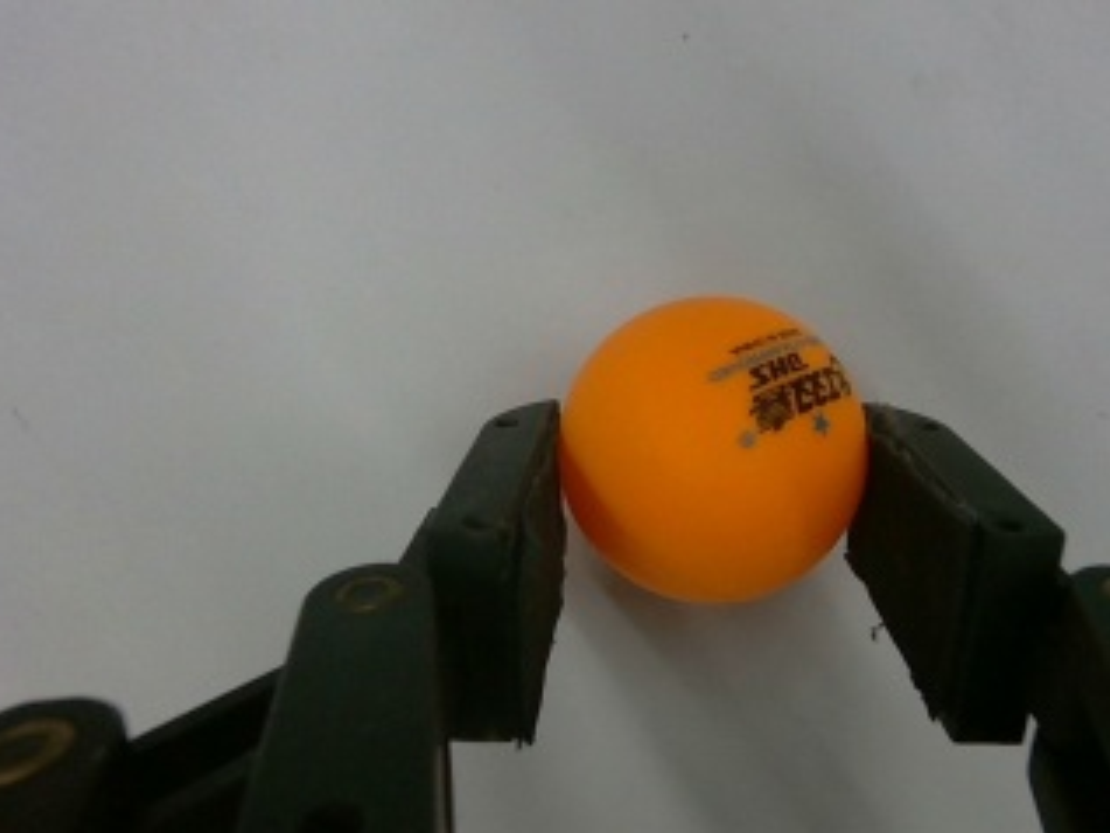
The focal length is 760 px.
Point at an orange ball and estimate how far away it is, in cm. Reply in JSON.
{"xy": [712, 418], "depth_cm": 7.1}
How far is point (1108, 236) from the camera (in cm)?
13.3
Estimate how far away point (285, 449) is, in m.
0.122
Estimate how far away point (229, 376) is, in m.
0.122
